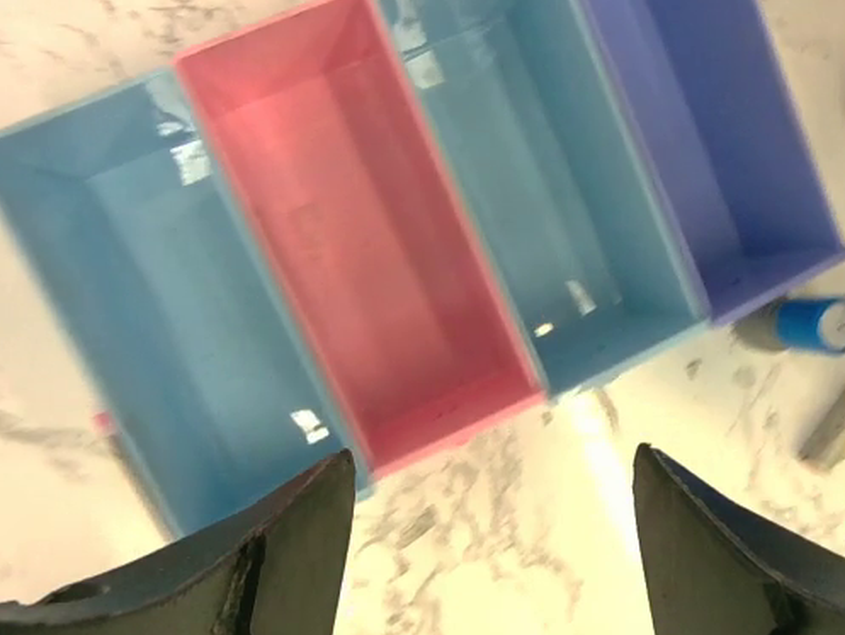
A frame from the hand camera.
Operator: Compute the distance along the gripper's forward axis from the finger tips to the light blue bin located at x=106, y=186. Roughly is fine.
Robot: 170mm
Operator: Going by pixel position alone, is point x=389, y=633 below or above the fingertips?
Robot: Below
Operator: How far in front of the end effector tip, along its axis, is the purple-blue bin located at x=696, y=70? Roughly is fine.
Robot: 239mm
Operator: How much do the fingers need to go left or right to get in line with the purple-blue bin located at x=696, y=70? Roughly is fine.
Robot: Right: 97mm
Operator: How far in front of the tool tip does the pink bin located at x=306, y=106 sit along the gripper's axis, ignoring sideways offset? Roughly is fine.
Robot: 208mm
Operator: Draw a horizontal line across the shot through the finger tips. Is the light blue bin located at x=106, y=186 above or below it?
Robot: Above
